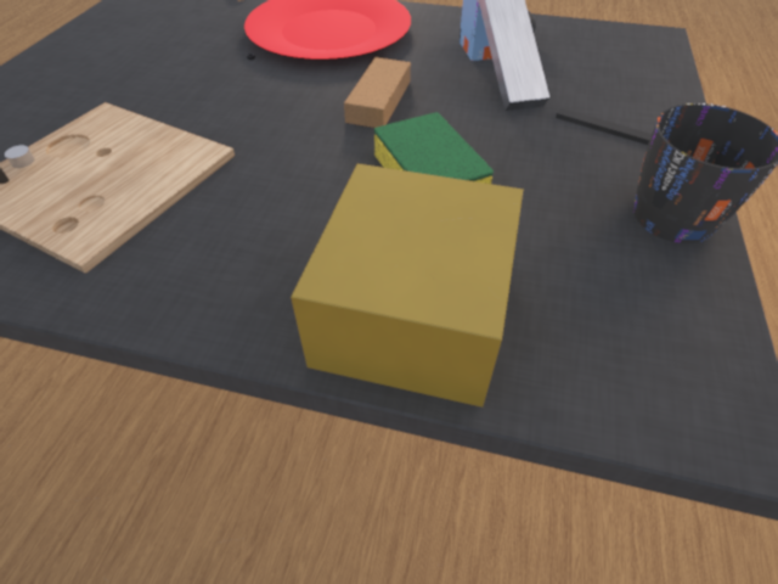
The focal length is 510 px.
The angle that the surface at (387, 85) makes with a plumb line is 89°.
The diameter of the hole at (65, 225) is 0.9 in.
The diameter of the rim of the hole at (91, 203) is 0.9 in.
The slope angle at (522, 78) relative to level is 29°.
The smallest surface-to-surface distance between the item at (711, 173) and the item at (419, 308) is 5.2 in.
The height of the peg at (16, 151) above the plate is 0.5 in.
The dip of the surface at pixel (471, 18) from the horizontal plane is 89°.
